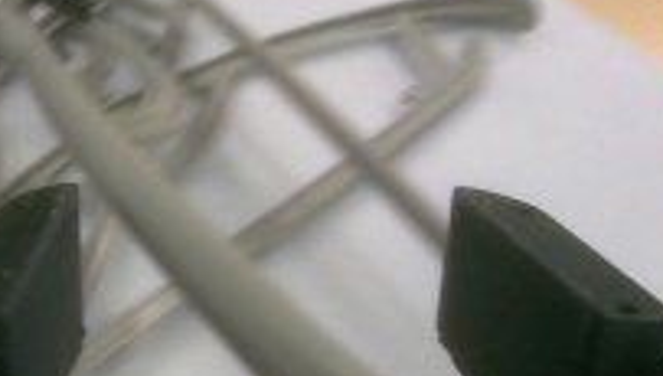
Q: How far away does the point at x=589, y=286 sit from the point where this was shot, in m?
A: 0.081 m
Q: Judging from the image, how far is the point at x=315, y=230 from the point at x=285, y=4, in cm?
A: 15.0 cm
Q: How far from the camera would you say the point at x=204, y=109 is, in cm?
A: 34.6 cm
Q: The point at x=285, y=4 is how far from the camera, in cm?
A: 40.3 cm
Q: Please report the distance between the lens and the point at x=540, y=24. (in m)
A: 0.419 m
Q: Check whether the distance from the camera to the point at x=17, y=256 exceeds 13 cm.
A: Nope
